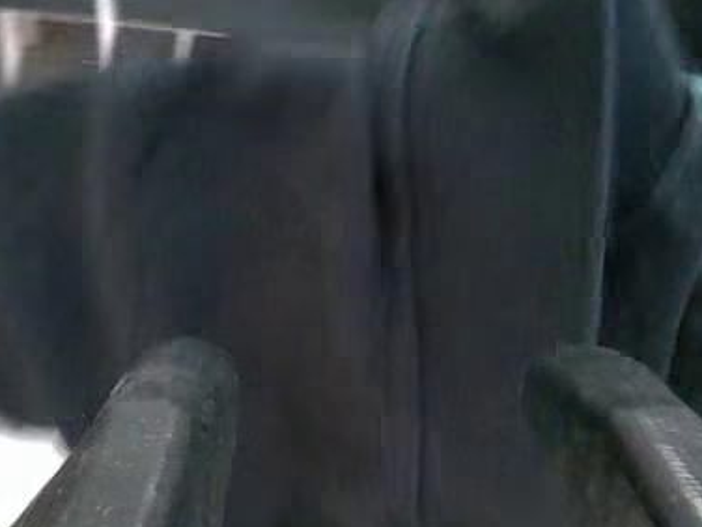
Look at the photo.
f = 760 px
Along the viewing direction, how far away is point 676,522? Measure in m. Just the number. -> 0.062
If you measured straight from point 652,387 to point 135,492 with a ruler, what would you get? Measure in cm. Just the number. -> 5.4
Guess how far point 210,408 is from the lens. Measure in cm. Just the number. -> 7.6
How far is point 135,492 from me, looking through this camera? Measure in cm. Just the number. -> 6.0
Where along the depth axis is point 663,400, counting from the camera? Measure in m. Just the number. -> 0.077
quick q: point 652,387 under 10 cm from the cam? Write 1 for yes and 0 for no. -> 1
